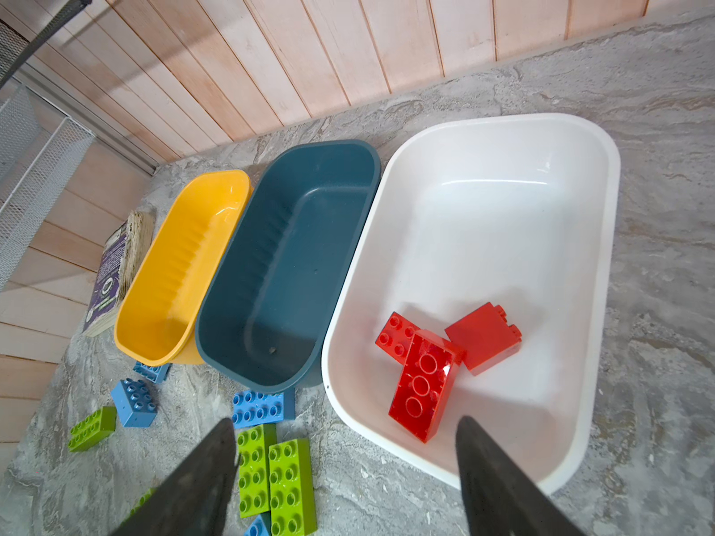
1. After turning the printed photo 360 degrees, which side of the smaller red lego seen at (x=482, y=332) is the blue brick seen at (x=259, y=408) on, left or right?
left
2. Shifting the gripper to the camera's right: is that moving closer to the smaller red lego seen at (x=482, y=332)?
yes
